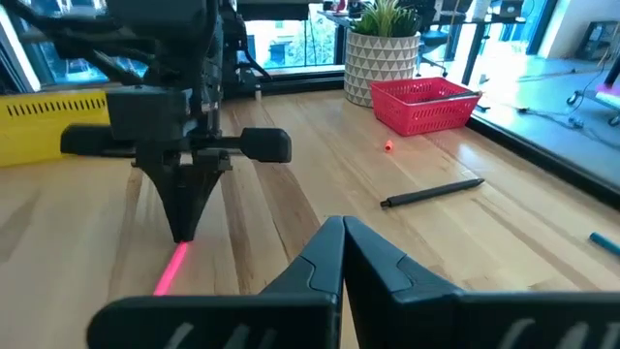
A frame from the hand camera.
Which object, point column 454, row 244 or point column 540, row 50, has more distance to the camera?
Point column 540, row 50
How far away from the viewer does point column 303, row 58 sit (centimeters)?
308.3 centimetres
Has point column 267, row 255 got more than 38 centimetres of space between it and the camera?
No
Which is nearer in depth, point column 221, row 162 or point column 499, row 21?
Point column 221, row 162
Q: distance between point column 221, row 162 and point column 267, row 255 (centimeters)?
9.5 centimetres
